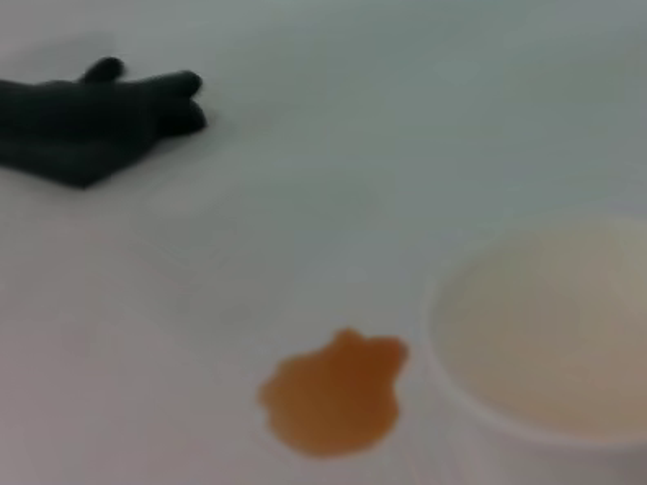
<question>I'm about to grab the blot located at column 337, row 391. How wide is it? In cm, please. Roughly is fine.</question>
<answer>5 centimeters</answer>
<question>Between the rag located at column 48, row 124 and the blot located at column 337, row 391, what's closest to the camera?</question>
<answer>The blot</answer>
